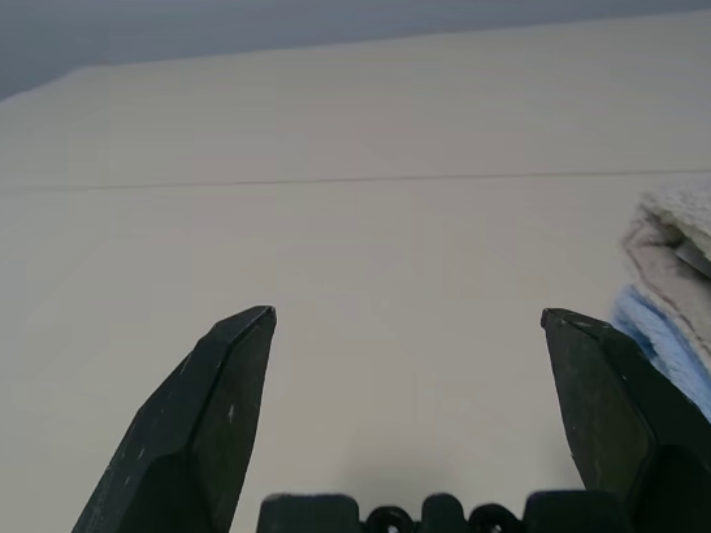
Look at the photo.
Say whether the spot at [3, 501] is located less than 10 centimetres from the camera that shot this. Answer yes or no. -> No.
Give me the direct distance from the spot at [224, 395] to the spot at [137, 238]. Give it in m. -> Roughly 0.324 metres.
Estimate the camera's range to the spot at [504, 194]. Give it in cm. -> Estimated at 37.3 centimetres.
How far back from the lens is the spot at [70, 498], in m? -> Approximately 0.196 metres.
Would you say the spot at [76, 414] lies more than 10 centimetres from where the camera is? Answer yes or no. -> Yes.
